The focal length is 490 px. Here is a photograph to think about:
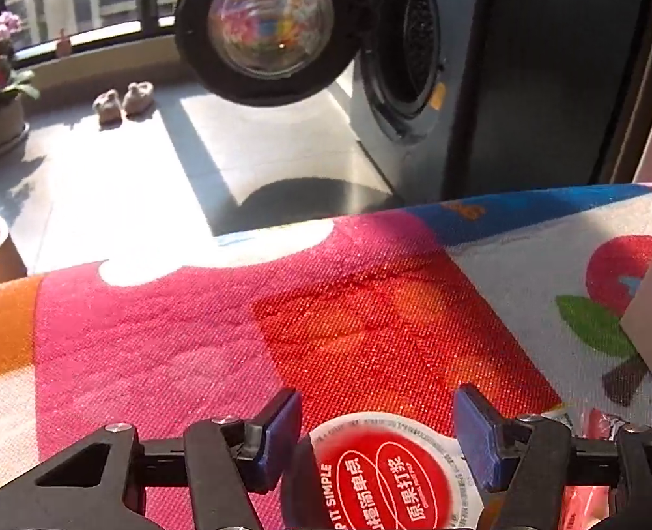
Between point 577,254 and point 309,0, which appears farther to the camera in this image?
point 309,0

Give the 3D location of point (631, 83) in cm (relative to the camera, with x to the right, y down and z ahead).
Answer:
(35.6, -22.2, 47.1)

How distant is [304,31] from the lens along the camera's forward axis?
1.22 meters

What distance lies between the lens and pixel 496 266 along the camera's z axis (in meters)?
0.22

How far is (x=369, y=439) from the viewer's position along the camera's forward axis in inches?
6.08

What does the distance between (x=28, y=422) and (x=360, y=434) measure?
124 millimetres

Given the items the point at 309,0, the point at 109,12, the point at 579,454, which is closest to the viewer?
the point at 579,454

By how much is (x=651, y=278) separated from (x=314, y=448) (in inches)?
6.20

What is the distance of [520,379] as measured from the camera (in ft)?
0.57

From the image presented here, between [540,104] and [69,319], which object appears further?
[540,104]

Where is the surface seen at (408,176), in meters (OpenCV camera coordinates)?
(0.187, -0.205, 1.107)

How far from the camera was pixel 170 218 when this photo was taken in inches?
47.57

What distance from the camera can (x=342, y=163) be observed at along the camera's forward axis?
138.7 cm

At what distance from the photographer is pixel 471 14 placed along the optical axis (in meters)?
0.72

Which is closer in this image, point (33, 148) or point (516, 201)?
point (516, 201)

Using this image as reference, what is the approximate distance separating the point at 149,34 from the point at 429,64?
1375mm

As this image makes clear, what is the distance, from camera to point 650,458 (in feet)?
0.25

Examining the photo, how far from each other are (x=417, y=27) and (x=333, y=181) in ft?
1.61

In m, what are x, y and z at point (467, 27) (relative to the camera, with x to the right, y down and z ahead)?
(0.235, -0.413, 0.748)

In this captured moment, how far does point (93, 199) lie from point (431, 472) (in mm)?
1338

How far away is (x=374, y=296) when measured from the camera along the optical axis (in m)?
0.20

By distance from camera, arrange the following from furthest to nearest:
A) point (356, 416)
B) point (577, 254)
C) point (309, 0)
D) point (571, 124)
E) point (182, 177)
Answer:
point (182, 177) → point (309, 0) → point (571, 124) → point (577, 254) → point (356, 416)

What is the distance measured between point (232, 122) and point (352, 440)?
155.0 cm
